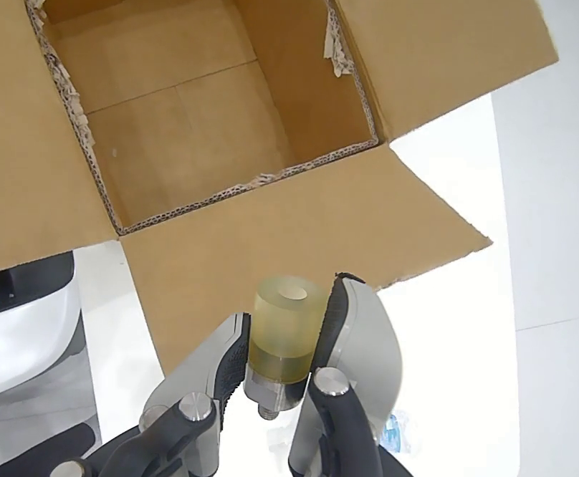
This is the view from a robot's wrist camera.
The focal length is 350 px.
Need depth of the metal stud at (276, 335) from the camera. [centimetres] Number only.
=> 10.3
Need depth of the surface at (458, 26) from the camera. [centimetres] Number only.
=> 28.9
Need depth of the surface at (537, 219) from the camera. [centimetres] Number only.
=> 144.0
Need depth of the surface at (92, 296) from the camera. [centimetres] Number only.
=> 37.3
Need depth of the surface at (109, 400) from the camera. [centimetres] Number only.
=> 36.3
